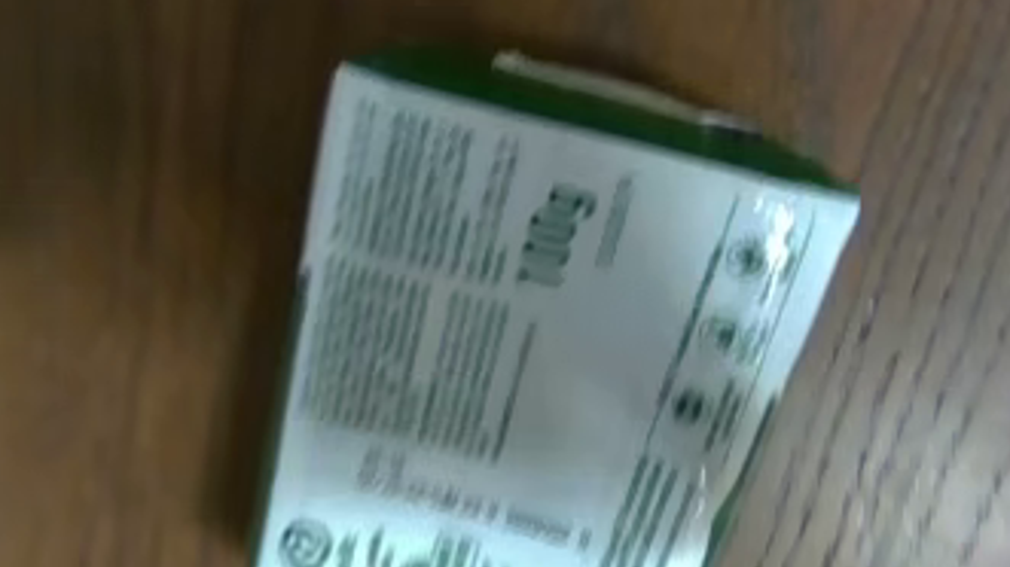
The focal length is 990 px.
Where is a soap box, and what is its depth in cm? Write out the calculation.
Pixel: (575, 245)
Opposite edges: (291, 352), (738, 489)
Span in the image = sqrt((738 - 291)**2 + (489 - 352)**2) = 468 px
Real span ~ 5.3 cm
Distance = focal length * real span / span in the image = 990 * 5.3 / 468 = 11.2 cm
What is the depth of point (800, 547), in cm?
14.1
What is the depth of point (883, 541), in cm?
13.9
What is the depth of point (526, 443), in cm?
11.2
